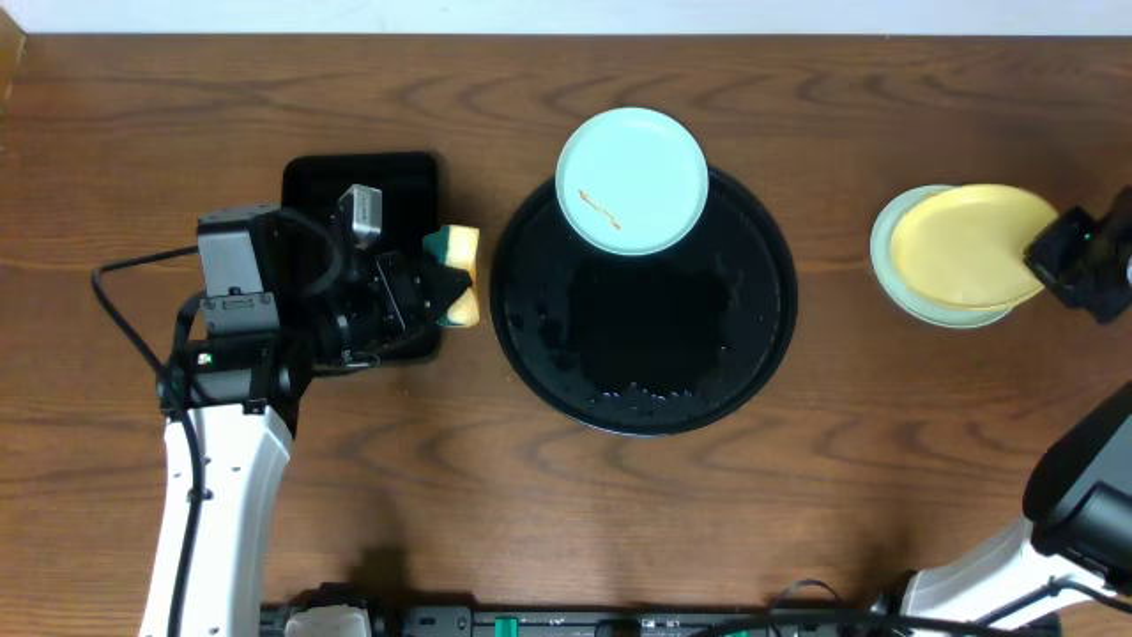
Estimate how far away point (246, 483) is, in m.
0.47
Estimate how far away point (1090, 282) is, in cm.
72.6
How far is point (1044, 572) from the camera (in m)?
0.53
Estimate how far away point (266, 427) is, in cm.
49.3
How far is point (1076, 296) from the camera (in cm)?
76.2
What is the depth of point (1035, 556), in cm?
52.4
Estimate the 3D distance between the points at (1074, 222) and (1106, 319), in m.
0.10
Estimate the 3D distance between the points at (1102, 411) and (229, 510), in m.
0.52
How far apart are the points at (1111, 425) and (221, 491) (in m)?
0.52
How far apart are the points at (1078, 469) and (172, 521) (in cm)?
52.9
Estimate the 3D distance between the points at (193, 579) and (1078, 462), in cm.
51.5
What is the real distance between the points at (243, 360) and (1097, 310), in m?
0.75
